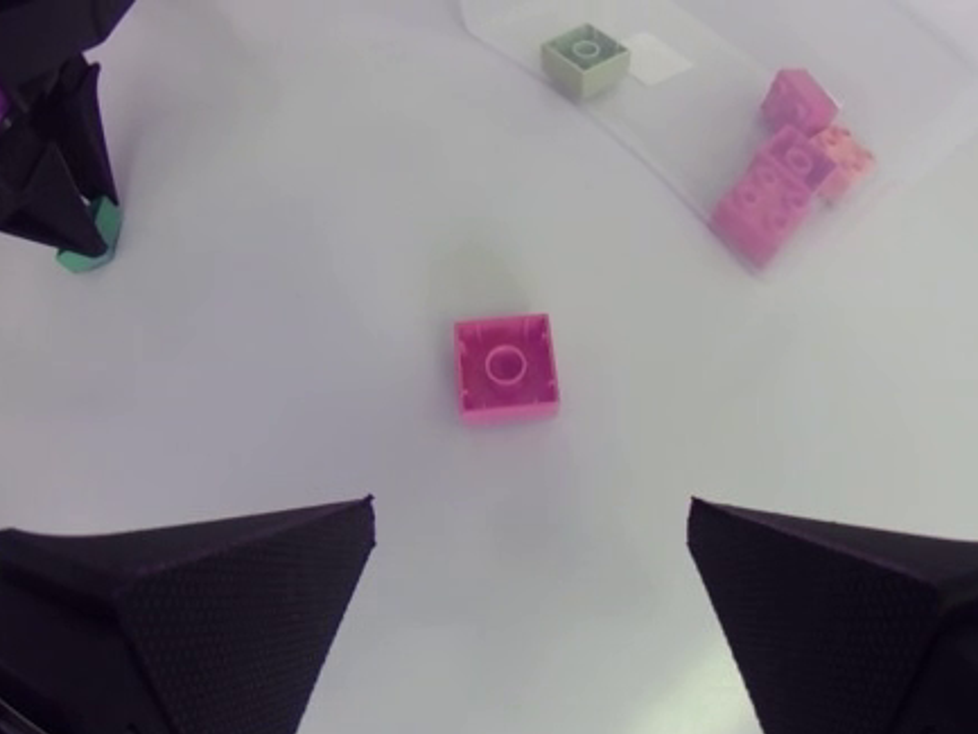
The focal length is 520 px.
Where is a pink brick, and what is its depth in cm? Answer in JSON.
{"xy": [500, 346], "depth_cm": 17.2}
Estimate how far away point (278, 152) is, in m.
0.218
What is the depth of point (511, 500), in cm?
17.5
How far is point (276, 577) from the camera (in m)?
0.065
